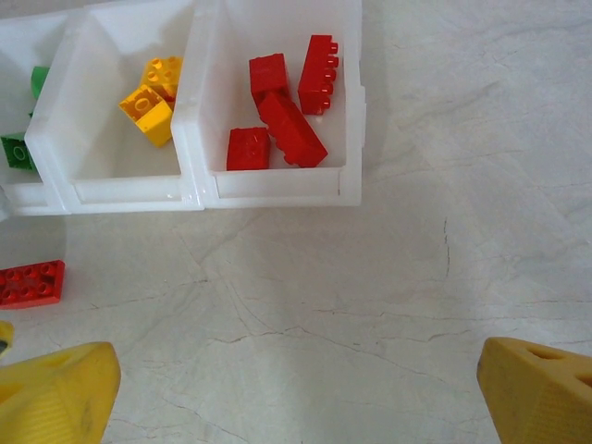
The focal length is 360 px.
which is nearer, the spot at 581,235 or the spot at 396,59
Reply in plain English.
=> The spot at 581,235 is nearer.
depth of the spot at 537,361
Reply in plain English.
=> It's roughly 7.5 cm from the lens.
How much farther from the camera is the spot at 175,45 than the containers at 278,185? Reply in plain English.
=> 8.0 cm behind.
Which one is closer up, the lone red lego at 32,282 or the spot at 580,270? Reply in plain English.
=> The spot at 580,270, by the look of it.
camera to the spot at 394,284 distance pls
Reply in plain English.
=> Depth: 26.3 cm.
